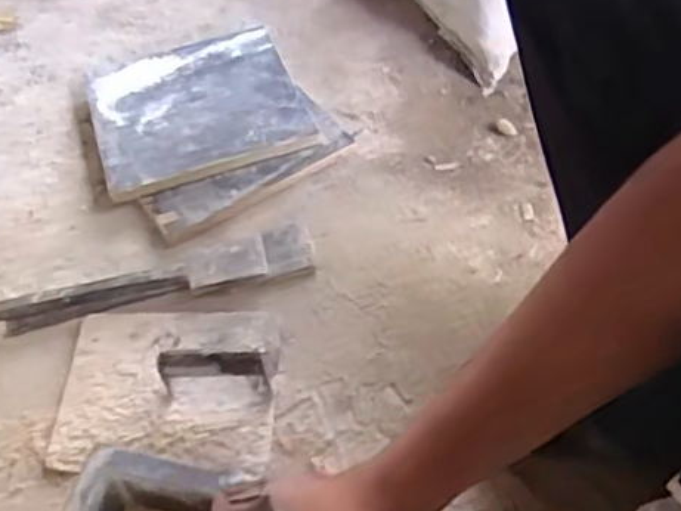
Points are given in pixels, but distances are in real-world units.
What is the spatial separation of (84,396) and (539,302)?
53.5 cm

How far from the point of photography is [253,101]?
1.048 metres

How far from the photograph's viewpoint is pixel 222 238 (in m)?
0.925

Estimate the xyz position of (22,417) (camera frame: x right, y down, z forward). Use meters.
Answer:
(-0.303, 0.153, 0.842)

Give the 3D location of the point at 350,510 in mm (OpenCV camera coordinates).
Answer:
(5, 121, 424)

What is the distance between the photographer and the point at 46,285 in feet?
2.988

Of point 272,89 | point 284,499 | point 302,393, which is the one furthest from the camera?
point 272,89

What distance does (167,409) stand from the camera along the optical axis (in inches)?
32.44

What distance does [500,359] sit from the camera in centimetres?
44.6

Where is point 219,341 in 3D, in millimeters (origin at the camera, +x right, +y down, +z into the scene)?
(-120, 85, 866)

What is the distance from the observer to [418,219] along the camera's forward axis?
93.6 centimetres

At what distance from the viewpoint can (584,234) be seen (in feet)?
1.454

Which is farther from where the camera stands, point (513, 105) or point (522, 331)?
point (513, 105)

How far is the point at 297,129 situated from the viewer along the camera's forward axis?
3.309 feet

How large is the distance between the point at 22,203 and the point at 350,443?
0.489 m

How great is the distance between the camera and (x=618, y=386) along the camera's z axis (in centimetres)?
44.5

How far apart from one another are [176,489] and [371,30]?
699mm

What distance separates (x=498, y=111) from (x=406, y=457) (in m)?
0.668

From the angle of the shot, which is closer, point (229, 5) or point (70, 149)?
point (70, 149)

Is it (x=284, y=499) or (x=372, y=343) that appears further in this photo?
(x=372, y=343)

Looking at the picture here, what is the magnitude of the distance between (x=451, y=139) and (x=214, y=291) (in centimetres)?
33.6

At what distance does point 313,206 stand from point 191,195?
0.138m

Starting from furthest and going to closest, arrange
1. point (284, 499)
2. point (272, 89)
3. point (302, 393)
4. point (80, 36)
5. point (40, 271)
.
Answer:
point (80, 36)
point (272, 89)
point (40, 271)
point (302, 393)
point (284, 499)
